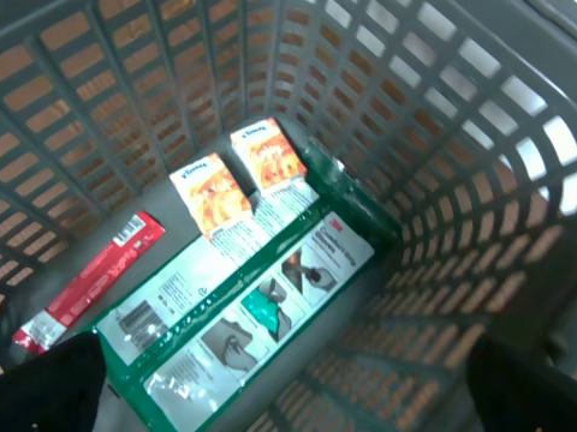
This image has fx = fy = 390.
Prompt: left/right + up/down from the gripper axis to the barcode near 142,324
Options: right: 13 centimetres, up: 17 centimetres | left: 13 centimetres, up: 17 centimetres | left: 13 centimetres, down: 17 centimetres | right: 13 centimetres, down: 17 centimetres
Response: left: 13 centimetres, down: 17 centimetres

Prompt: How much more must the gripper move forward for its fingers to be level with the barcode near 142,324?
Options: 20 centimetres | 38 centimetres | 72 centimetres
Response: 20 centimetres

